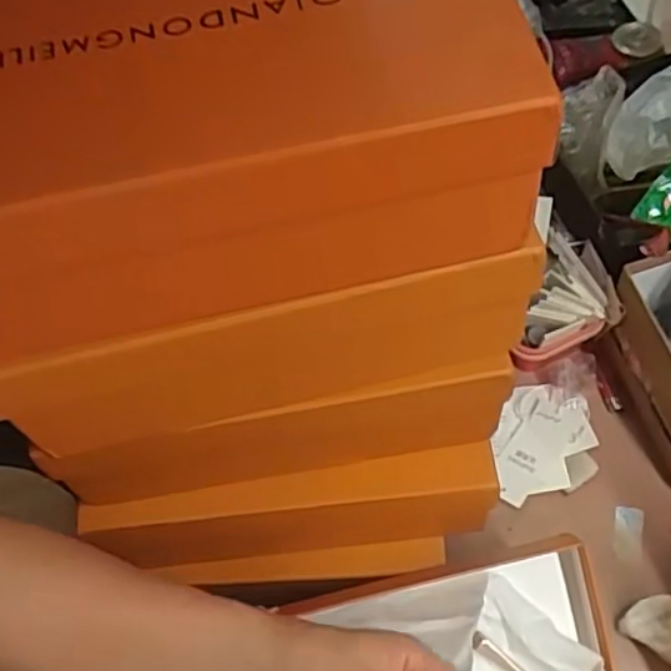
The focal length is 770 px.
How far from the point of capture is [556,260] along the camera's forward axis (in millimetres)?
721

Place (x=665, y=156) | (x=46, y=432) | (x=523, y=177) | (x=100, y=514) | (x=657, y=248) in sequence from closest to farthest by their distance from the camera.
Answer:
(x=523, y=177)
(x=46, y=432)
(x=100, y=514)
(x=657, y=248)
(x=665, y=156)

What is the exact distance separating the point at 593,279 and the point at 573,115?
158mm

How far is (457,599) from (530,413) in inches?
9.95

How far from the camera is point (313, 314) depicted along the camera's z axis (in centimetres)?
39.1

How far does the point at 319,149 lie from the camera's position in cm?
30.9

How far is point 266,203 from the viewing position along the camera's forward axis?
324mm

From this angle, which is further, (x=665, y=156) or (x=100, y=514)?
(x=665, y=156)

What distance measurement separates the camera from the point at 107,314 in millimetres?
355

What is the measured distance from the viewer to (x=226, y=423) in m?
0.451

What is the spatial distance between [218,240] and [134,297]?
0.161 feet

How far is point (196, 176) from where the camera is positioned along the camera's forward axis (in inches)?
12.11

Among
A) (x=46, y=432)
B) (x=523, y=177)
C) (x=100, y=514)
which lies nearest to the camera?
(x=523, y=177)

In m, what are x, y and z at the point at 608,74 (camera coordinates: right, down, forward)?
(0.258, -0.243, 0.741)

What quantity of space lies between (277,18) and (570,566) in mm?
422

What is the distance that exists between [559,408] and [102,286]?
0.500 metres

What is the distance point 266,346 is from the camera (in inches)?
15.79

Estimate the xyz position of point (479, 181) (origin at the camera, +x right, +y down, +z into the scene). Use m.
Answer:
(0.064, -0.066, 0.344)

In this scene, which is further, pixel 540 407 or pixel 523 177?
pixel 540 407

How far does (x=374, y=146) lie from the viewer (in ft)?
1.028

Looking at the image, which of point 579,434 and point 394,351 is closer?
point 394,351

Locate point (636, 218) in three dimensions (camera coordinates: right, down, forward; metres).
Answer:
(0.273, -0.104, 0.694)

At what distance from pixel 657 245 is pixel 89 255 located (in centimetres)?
48.7
